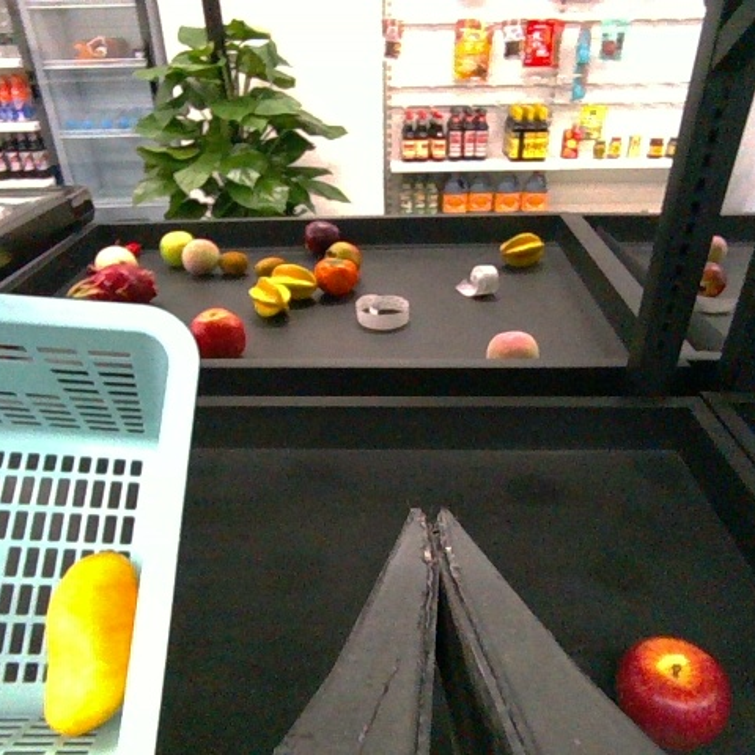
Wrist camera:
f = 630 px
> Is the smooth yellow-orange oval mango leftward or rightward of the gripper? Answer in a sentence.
To grasp the smooth yellow-orange oval mango, the jaws have to slide left.
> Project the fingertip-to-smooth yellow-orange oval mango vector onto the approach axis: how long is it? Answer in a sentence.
Along the gripper's pointing direction, the smooth yellow-orange oval mango lies ahead of the fingertips by 20.4 cm.
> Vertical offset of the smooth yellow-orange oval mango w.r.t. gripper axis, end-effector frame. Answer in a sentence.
On the wrist cam picture, the smooth yellow-orange oval mango is away from where the fingers aim, vertically, by 26.0 cm down.
